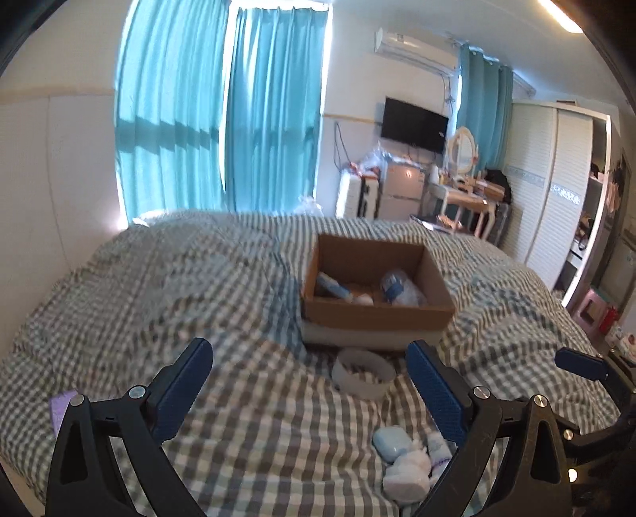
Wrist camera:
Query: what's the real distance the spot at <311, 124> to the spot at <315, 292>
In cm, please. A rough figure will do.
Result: 222 cm
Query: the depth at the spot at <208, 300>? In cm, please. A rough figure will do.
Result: 33 cm
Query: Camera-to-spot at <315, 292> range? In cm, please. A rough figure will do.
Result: 44 cm
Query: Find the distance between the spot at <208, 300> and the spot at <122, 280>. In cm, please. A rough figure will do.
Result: 28 cm
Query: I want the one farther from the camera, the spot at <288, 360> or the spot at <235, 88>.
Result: the spot at <235, 88>
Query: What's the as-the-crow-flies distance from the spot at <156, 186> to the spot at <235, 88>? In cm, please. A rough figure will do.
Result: 149 cm
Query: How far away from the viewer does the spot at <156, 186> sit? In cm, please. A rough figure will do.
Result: 105 cm
